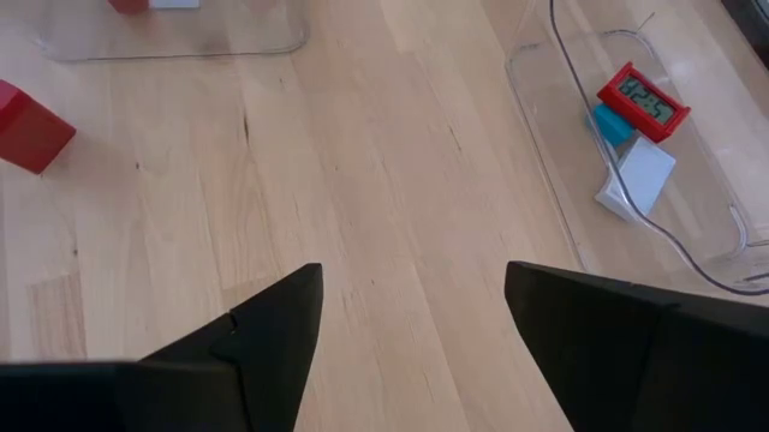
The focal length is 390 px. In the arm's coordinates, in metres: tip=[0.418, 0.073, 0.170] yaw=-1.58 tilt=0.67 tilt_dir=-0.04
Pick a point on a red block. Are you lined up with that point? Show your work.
Red block: at (36, 133)
Going straight down, the gripper lands at: (391, 319)
Error right in the picture ~ -0.262 m
Error up in the picture ~ 0.127 m
Picture right, in the arm's axes = (cos(yaw), sin(yaw)) = (cos(-1.58), sin(-1.58)) = (-0.009, -1.000)
Picture up, in the arm's axes = (-sin(yaw), cos(yaw)) = (1.000, -0.009)
Move = error right * picture right + error up * picture up = -0.262 * (-0.009, -1.000) + 0.127 * (1.000, -0.009) = (0.129, 0.261) m
Goal = tip + move = (0.418, 0.073) + (0.129, 0.261) = (0.547, 0.334) m
Distance to move = sqrt(0.129**2 + 0.261**2) = 0.291 m
Lined up (within 0.02 m)? 0.291 >= 0.02, so no
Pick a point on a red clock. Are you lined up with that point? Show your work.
Red clock: at (650, 109)
Going straight down, the gripper lands at: (391, 319)
Error right in the picture ~ 0.207 m
Error up in the picture ~ 0.161 m
Picture right, in the arm's axes = (cos(yaw), sin(yaw)) = (cos(-1.58), sin(-1.58)) = (-0.009, -1.000)
Picture up, in the arm's axes = (-sin(yaw), cos(yaw)) = (1.000, -0.009)
Move = error right * picture right + error up * picture up = 0.207 * (-0.009, -1.000) + 0.161 * (1.000, -0.009) = (0.159, -0.208) m
Goal = tip + move = (0.418, 0.073) + (0.159, -0.208) = (0.577, -0.135) m
Distance to move = sqrt(0.159**2 + (-0.208)**2) = 0.262 m
Lined up (within 0.02 m)? 0.262 >= 0.02, so no
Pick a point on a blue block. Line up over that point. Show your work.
Blue block: at (618, 130)
Going straight down, the gripper lands at: (391, 319)
Error right in the picture ~ 0.189 m
Error up in the picture ~ 0.152 m
Picture right, in the arm's axes = (cos(yaw), sin(yaw)) = (cos(-1.58), sin(-1.58)) = (-0.009, -1.000)
Picture up, in the arm's axes = (-sin(yaw), cos(yaw)) = (1.000, -0.009)
Move = error right * picture right + error up * picture up = 0.189 * (-0.009, -1.000) + 0.152 * (1.000, -0.009) = (0.150, -0.190) m
Goal = tip + move = (0.418, 0.073) + (0.150, -0.190) = (0.568, -0.117) m
Distance to move = sqrt(0.150**2 + (-0.190)**2) = 0.242 m
Lined up before the move (within 0.02 m)? 0.242 >= 0.02, so no
